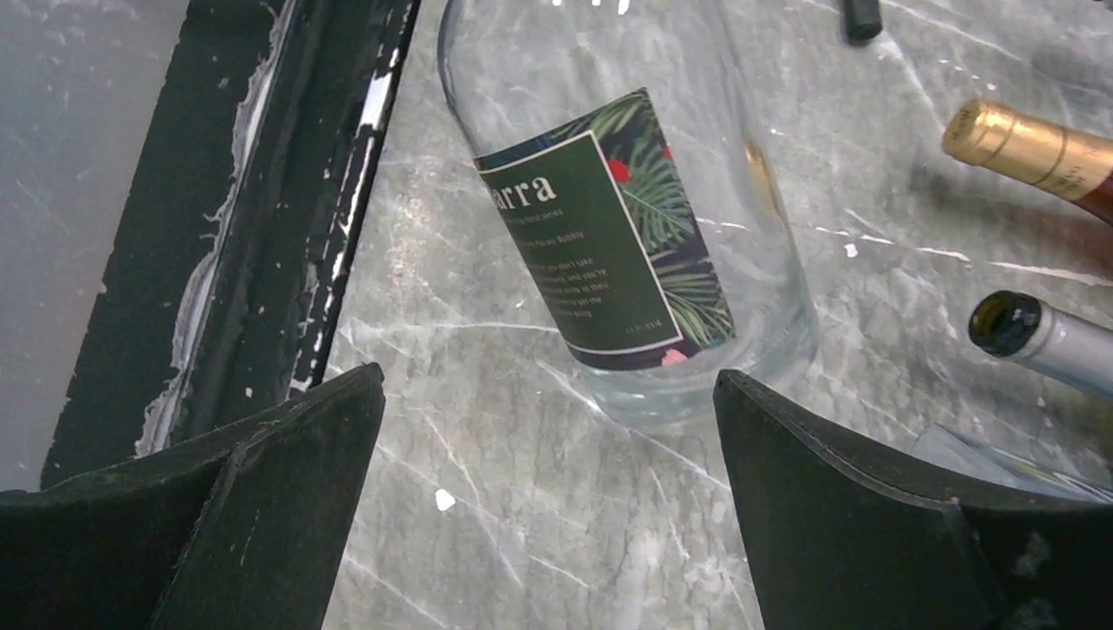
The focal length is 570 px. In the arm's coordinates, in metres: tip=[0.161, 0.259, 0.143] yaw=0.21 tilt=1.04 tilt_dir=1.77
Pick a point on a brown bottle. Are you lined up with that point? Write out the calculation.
Brown bottle: pixel (1057, 158)
Spot straight below the gripper: (549, 395)
Error right in the image ≈ 0.230 m
Error up in the image ≈ 0.106 m
Image right, in the arm's axes = (cos(yaw), sin(yaw)) = (cos(0.21), sin(0.21)) = (0.978, 0.208)
Image up, in the arm's axes = (-sin(yaw), cos(yaw)) = (-0.208, 0.978)
Move = error right · image right + error up · image up = 0.230 · (0.978, 0.208) + 0.106 · (-0.208, 0.978) = (0.203, 0.152) m
Goal = tip + move = (0.161, 0.259) + (0.203, 0.152) = (0.364, 0.411) m
Distance to move = √(0.203² + 0.152²) = 0.254 m
Lined up (within 0.02 m)? 0.254 ≥ 0.02, so no
